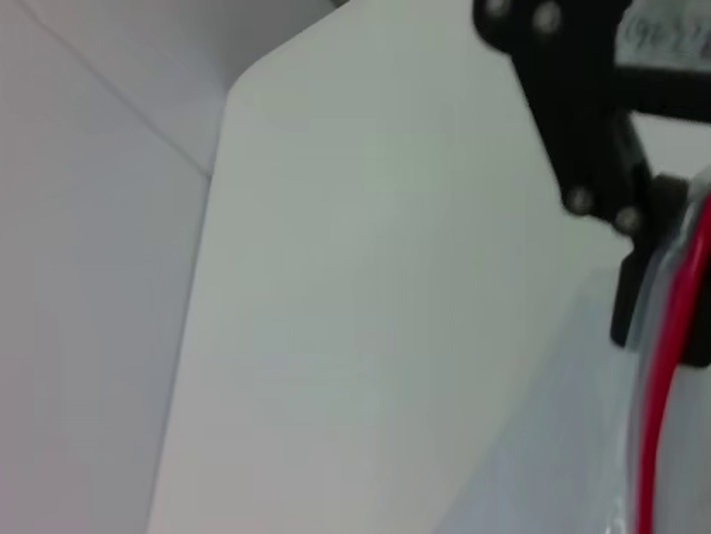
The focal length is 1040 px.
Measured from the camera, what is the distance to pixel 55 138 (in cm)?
53.0

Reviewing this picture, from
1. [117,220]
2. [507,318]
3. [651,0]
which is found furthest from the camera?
[117,220]

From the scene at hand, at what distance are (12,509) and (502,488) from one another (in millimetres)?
209

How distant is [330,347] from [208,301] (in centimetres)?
11.9

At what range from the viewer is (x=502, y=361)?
392mm

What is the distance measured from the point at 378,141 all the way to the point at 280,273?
3.36 inches

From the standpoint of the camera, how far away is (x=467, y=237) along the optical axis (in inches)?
17.56

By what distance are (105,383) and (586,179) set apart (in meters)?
0.382

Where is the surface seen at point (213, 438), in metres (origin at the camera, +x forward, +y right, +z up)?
(0.489, -0.066, -0.079)

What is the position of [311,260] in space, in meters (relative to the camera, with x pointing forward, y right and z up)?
(0.519, -0.022, 0.003)

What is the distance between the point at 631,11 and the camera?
0.151m

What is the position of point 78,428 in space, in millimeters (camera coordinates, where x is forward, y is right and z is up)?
(485, -127, -74)

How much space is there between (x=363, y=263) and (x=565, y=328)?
0.133 m

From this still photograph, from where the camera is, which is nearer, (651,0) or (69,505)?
(651,0)

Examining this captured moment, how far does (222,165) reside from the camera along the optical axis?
0.647 meters

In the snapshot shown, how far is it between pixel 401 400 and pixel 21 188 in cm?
21.5

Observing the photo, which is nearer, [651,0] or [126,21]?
[651,0]

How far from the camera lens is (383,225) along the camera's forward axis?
0.494m

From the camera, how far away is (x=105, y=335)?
0.518m

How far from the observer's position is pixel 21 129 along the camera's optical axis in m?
0.510

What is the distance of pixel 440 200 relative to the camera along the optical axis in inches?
18.69

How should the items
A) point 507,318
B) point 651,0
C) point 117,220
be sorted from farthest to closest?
point 117,220, point 507,318, point 651,0

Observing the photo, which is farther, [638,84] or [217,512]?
[217,512]
